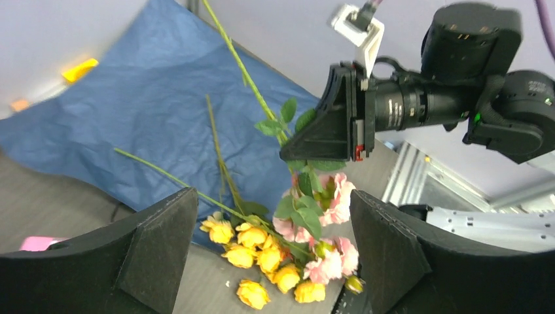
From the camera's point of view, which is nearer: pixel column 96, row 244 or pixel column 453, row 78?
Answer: pixel column 96, row 244
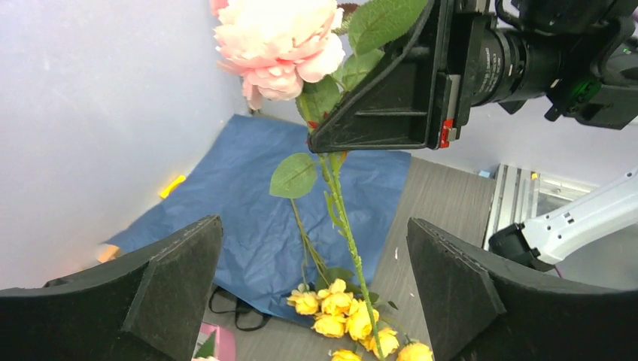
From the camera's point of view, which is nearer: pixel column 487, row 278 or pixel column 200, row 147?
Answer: pixel column 487, row 278
